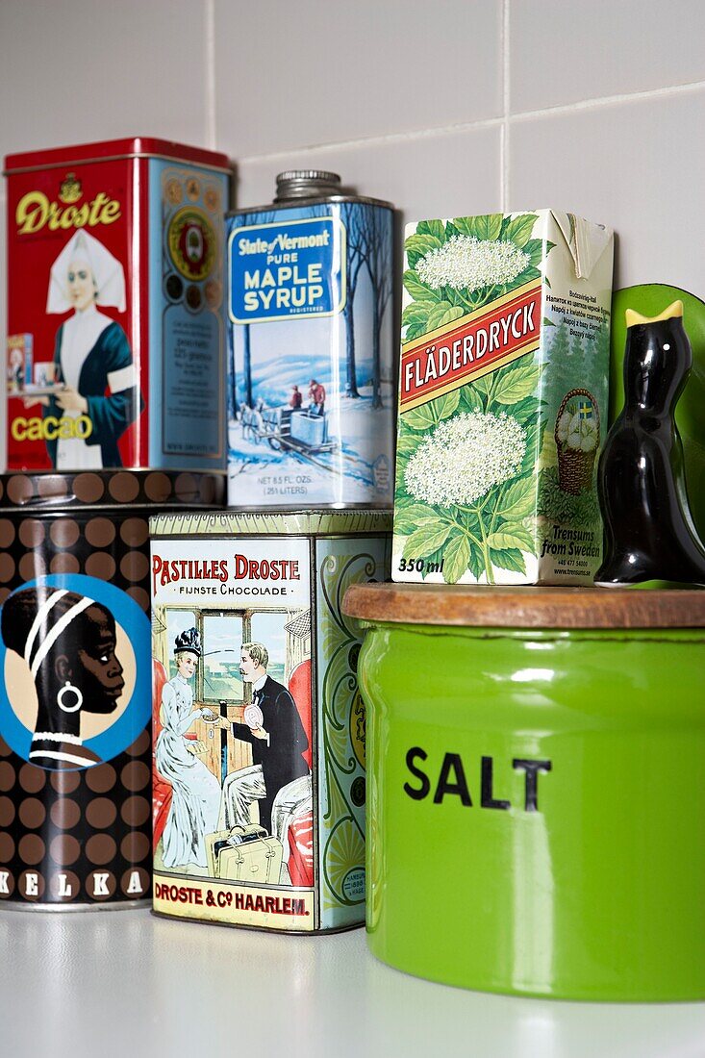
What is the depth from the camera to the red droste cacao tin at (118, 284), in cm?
103.3
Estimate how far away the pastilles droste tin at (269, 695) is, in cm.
91.5
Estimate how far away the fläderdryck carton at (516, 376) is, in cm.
91.7
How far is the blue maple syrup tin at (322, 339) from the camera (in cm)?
98.3
